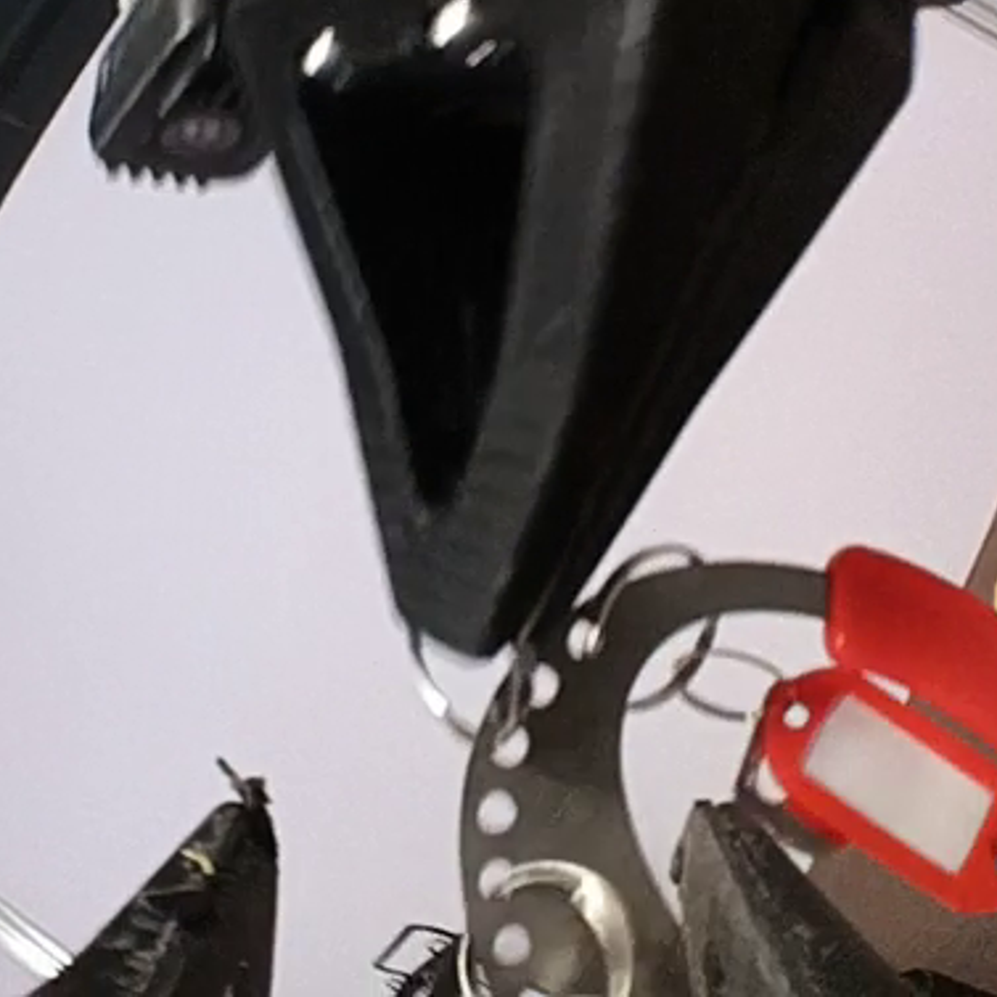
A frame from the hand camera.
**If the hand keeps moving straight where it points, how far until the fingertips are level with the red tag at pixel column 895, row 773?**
0.3 inches

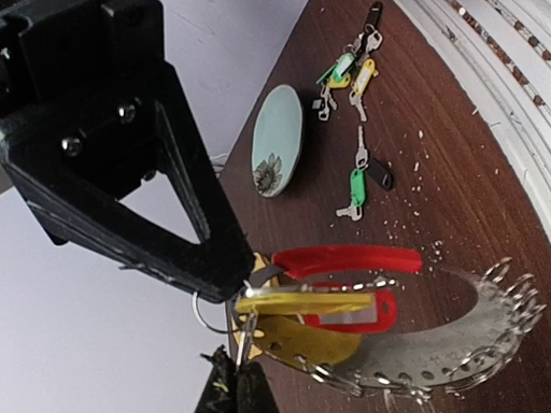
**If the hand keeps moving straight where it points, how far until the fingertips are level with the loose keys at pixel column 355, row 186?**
12.6 inches

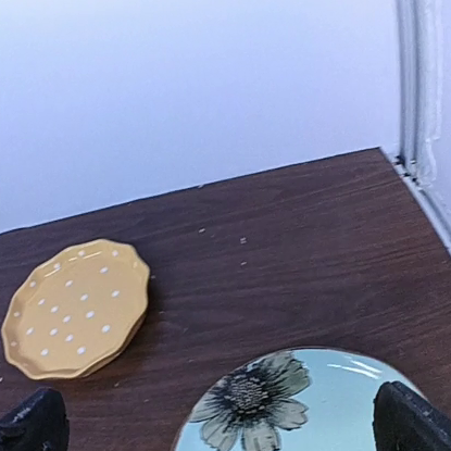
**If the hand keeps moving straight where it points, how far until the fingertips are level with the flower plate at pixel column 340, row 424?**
3.6 inches

